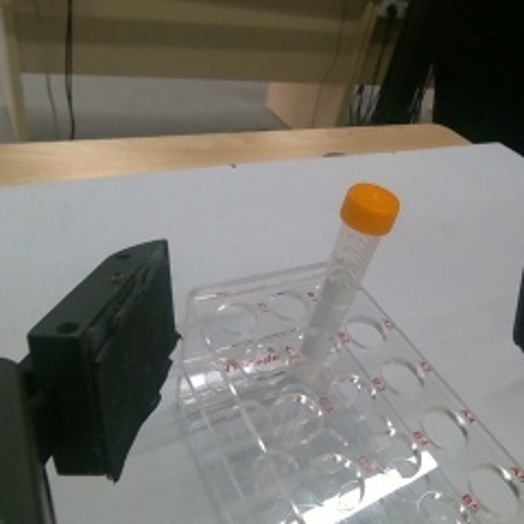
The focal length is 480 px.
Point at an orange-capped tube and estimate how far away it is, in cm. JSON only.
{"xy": [372, 204], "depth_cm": 17.5}
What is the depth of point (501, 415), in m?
0.27
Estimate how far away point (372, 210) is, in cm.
17.5
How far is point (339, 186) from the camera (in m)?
0.44
